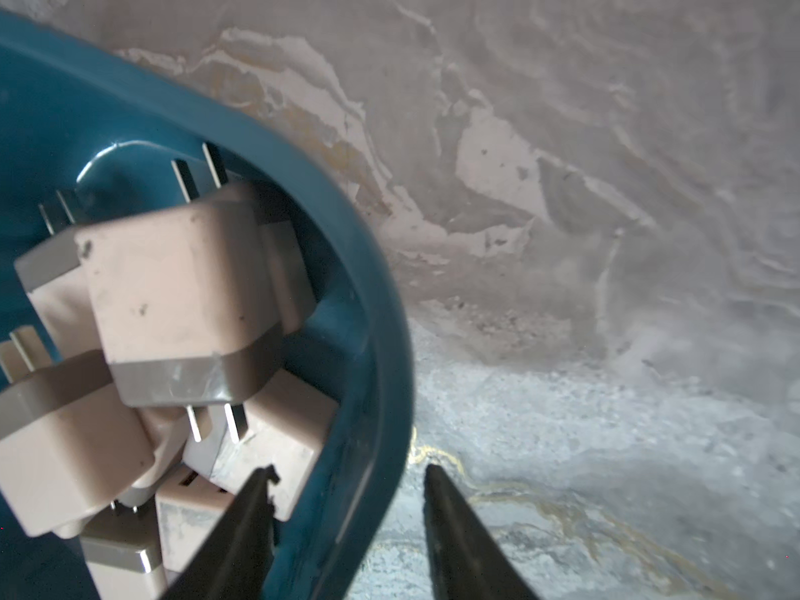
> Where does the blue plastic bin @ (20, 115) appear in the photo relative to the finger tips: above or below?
above
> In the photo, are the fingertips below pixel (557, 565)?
no
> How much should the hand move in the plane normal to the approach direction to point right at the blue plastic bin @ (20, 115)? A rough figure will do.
10 cm to the left and 9 cm up
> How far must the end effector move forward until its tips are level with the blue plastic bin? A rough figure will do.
5 cm
